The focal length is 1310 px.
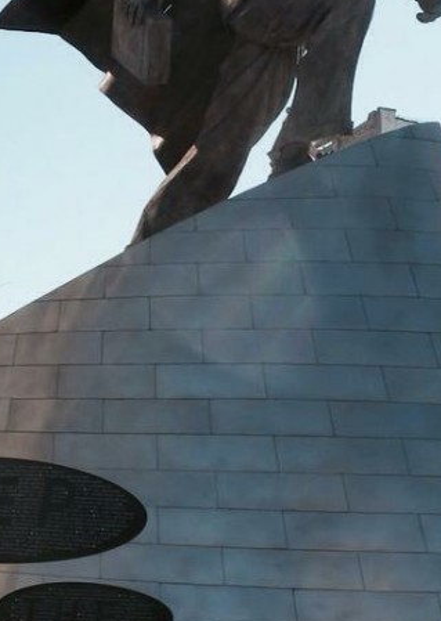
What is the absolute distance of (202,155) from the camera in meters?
9.35

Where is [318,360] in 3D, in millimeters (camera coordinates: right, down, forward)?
(517, 262, 6886)

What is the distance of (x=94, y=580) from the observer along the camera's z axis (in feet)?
21.3

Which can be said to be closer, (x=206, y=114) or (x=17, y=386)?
(x=17, y=386)

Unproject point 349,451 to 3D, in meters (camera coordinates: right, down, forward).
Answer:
(0.65, 0.71, 6.61)

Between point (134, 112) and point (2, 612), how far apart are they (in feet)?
14.3

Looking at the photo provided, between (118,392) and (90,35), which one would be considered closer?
(118,392)

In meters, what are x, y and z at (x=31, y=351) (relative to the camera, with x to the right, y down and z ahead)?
(-1.03, 0.23, 7.18)

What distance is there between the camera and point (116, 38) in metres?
8.77

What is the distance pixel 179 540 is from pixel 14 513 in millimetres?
969

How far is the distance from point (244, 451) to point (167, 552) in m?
0.63

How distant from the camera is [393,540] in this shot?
6339mm

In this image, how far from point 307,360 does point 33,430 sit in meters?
1.50

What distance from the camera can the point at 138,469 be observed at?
6696 mm

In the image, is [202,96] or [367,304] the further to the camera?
[202,96]

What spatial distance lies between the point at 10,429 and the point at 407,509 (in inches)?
85.1

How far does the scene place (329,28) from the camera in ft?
27.7

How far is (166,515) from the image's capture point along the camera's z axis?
653 centimetres

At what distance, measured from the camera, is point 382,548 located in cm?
632

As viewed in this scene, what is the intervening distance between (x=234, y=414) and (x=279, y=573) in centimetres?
89

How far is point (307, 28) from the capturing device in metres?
8.59
